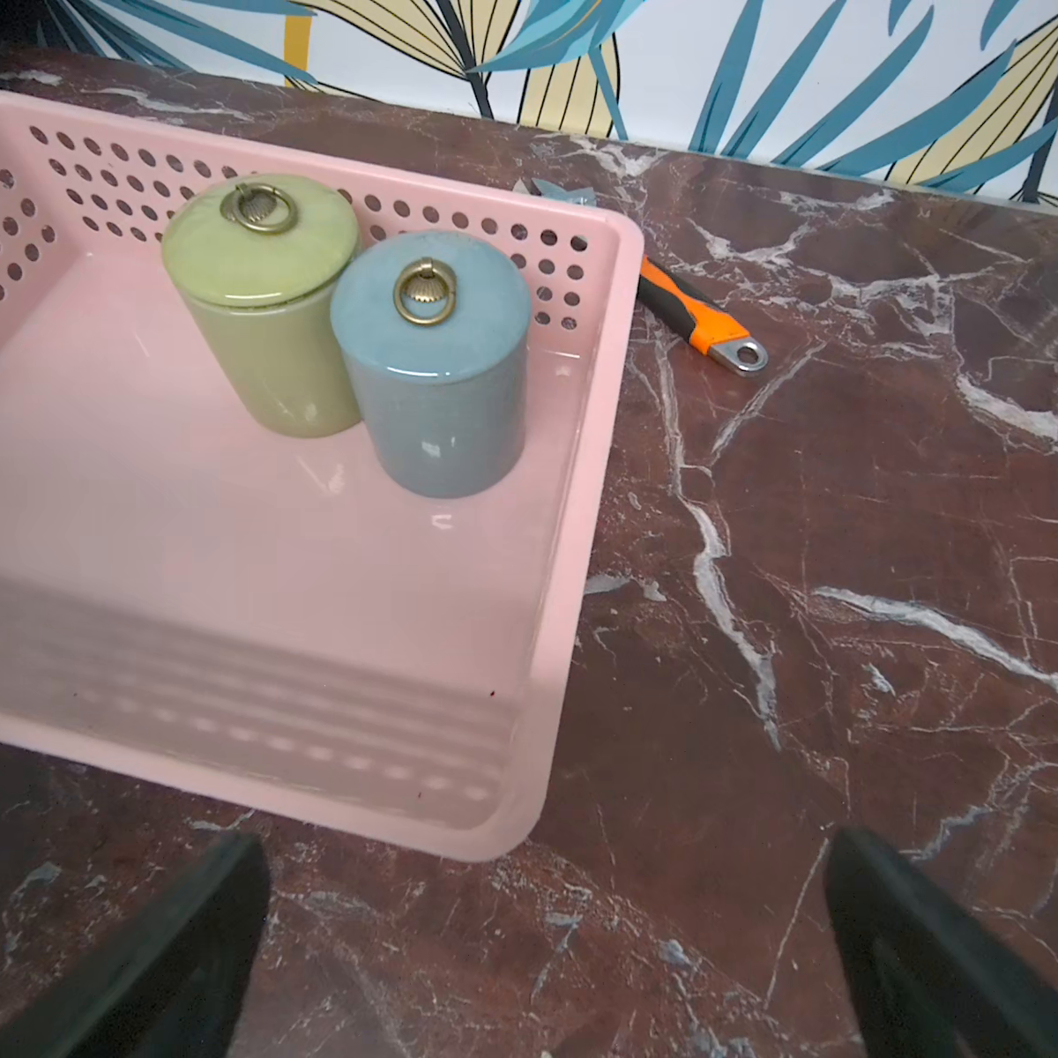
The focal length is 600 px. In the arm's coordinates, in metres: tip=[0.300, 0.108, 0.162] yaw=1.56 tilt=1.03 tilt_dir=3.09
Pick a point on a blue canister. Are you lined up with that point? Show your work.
Blue canister: at (432, 295)
Where the gripper would land if lowered vertically: (520, 896)
Error right in the picture ≈ -0.042 m
Error up in the picture ≈ 0.180 m
Picture right, in the arm's axes = (cos(yaw), sin(yaw)) = (cos(1.56), sin(1.56)) = (0.011, 1.000)
Picture up, in the arm's axes = (-sin(yaw), cos(yaw)) = (-1.000, 0.011)
Move = error right × picture right + error up × picture up = -0.042 × (0.011, 1.000) + 0.180 × (-1.000, 0.011) = (-0.180, -0.040) m
New position = tip + move = (0.300, 0.108) + (-0.180, -0.040) = (0.120, 0.068) m
Distance to move = √((-0.180)² + (-0.040)²) = 0.184 m
Lined up (within 0.02 m)? 0.184 ≥ 0.02, so no
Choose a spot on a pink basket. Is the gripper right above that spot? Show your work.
Pink basket: at (33, 553)
Where the gripper would land if lowered vertically: (520, 896)
Error right in the picture ≈ -0.225 m
Error up in the picture ≈ 0.123 m
Picture right, in the arm's axes = (cos(yaw), sin(yaw)) = (cos(1.56), sin(1.56)) = (0.011, 1.000)
Picture up, in the arm's axes = (-sin(yaw), cos(yaw)) = (-1.000, 0.011)
Move = error right × picture right + error up × picture up = -0.225 × (0.011, 1.000) + 0.123 × (-1.000, 0.011) = (-0.125, -0.224) m
New position = tip + move = (0.300, 0.108) + (-0.125, -0.224) = (0.175, -0.116) m
Distance to move = √((-0.125)² + (-0.224)²) = 0.257 m
Lined up (within 0.02 m)? 0.257 ≥ 0.02, so no
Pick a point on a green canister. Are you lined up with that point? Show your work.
Green canister: at (262, 244)
Where the gripper would land if lowered vertically: (520, 896)
Error right in the picture ≈ -0.111 m
Error up in the picture ≈ 0.203 m
Picture right, in the arm's axes = (cos(yaw), sin(yaw)) = (cos(1.56), sin(1.56)) = (0.011, 1.000)
Picture up, in the arm's axes = (-sin(yaw), cos(yaw)) = (-1.000, 0.011)
Move = error right × picture right + error up × picture up = -0.111 × (0.011, 1.000) + 0.203 × (-1.000, 0.011) = (-0.204, -0.109) m
New position = tip + move = (0.300, 0.108) + (-0.204, -0.109) = (0.096, -0.001) m
Distance to move = √((-0.204)² + (-0.109)²) = 0.231 m
Lined up (within 0.02 m)? 0.231 ≥ 0.02, so no
